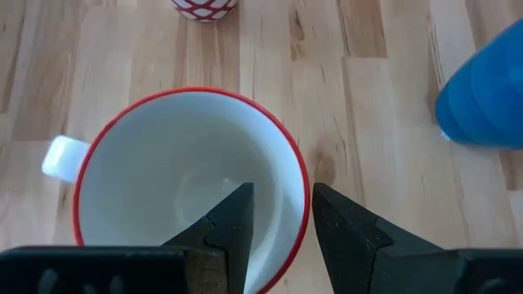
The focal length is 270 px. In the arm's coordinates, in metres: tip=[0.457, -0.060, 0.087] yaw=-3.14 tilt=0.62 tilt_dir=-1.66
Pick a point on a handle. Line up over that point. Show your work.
Handle: at (64, 157)
Where the gripper would land: (287, 195)
Offset right in the picture ≈ -0.089 m
Offset up in the picture ≈ 0.014 m
Picture right, in the arm's axes = (cos(yaw), sin(yaw)) = (cos(-3.14), sin(-3.14)) = (-1.000, -0.002)
Picture up, in the arm's axes = (-sin(yaw), cos(yaw)) = (0.002, -1.000)
Move = offset right · picture right + offset up · picture up = -0.089 · (-1.000, -0.002) + 0.014 · (0.002, -1.000) = (0.089, -0.014) m
New position = tip + move = (0.457, -0.060) + (0.089, -0.014) = (0.546, -0.074) m
Length of the move = √(0.089² + (-0.014)²) = 0.090 m
Lined up already (within 0.02 m)? 0.090 ≥ 0.02, so no
